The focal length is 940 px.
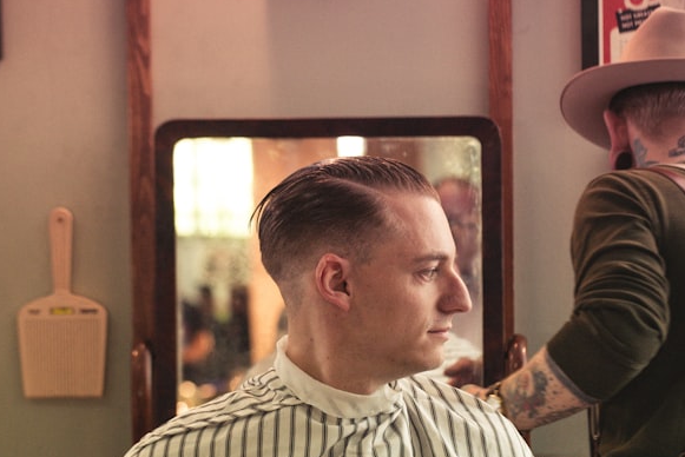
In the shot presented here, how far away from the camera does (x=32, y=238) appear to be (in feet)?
8.98

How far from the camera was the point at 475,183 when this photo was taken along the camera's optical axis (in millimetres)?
2639

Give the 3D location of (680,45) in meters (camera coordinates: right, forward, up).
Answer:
(0.68, 1.92, 0.37)

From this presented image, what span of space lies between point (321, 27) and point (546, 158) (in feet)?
2.50

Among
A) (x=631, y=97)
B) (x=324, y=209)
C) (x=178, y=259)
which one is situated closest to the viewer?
(x=324, y=209)

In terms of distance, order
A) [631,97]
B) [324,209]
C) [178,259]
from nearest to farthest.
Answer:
[324,209]
[631,97]
[178,259]

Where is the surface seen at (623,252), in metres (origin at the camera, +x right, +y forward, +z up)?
(0.47, 1.58, -0.04)

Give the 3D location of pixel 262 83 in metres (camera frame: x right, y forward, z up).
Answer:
(-0.23, 2.74, 0.42)

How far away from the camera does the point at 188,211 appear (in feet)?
8.61

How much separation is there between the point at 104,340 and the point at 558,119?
147 centimetres

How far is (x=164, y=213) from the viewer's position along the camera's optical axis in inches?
103

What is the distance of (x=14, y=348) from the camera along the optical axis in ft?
9.00

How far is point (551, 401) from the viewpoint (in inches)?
66.0

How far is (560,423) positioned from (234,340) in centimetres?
99

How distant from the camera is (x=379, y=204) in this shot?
1.31 metres

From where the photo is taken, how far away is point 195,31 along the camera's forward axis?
2.73 meters

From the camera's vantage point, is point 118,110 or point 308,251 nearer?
point 308,251

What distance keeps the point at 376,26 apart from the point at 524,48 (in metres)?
0.44

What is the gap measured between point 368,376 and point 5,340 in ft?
5.70

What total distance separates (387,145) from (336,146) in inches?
5.6

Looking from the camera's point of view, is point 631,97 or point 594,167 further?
point 594,167

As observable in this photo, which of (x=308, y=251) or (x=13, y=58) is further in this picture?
(x=13, y=58)

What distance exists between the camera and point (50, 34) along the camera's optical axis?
2738mm
